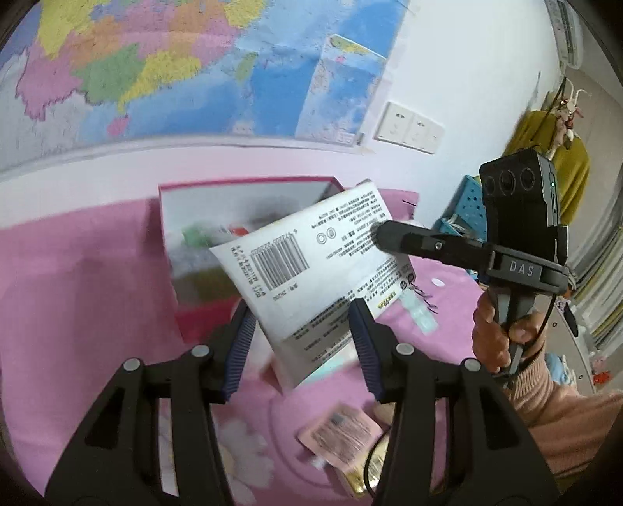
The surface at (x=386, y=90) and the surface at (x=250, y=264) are 42.8 centimetres apart.
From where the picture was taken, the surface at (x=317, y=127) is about 37.0 centimetres away.
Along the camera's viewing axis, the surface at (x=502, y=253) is 9.8 centimetres out.
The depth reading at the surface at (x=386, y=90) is 35.9 centimetres.
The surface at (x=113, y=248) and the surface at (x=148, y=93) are 23.2 centimetres apart.
